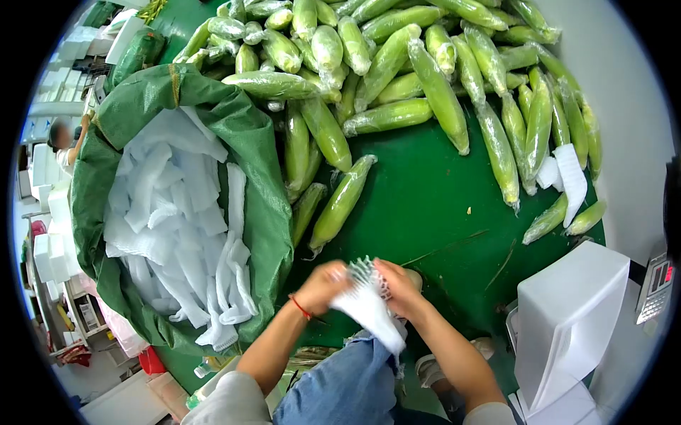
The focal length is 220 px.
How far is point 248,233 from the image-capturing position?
0.497 metres

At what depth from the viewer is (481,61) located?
1.026 feet

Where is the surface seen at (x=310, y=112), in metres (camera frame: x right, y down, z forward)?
(-0.070, -0.189, 0.379)

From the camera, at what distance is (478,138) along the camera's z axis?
42.7 centimetres

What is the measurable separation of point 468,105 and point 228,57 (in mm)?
656

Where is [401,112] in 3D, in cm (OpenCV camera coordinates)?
(11.0, -20.5, 40.7)

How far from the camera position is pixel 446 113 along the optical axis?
370 millimetres

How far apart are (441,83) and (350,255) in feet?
1.410

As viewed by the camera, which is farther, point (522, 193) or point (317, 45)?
point (522, 193)

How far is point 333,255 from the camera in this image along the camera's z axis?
1.751ft

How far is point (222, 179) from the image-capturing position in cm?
48.2

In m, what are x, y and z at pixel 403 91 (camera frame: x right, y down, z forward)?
(0.118, -0.257, 0.401)

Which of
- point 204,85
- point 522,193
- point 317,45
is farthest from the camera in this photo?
point 522,193

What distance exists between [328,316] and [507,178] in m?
0.551

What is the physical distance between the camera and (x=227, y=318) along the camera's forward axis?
383 mm

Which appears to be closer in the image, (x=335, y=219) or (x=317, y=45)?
(x=317, y=45)

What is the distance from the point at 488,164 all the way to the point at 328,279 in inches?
17.13

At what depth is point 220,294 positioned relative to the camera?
428 mm

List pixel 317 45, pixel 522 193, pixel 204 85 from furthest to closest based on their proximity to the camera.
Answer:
pixel 522 193, pixel 317 45, pixel 204 85

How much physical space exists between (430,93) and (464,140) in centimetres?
12.6

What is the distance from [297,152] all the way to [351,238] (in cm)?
23.7

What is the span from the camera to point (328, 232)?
0.487 m

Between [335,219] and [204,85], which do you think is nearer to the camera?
[204,85]
